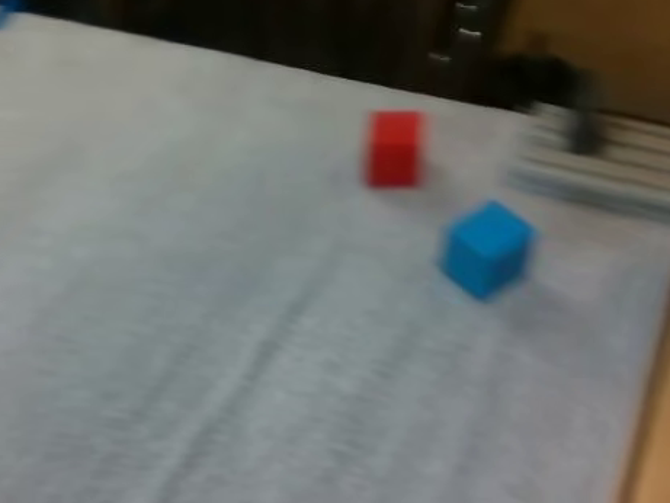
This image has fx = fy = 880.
**Q: distance between the red cube located at (x=393, y=149) and the blue cube located at (x=486, y=247)?**
9.9 centimeters

**I want to know how far the spot at pixel (x=146, y=454) is from the spot at pixel (x=210, y=487).**
3.6 centimeters

**depth of the red cube located at (x=393, y=149)**
53.9 centimeters

**Is the camera more than 100 centimeters away from the spot at pixel (x=146, y=454)? True or false?**
false

**Which one is farther, camera-wise: the spot at pixel (x=489, y=436) or the spot at pixel (x=180, y=90)?**
the spot at pixel (x=180, y=90)

**is the blue cube located at (x=486, y=247) closer than 100 centimeters to the camera
True or false?**
true

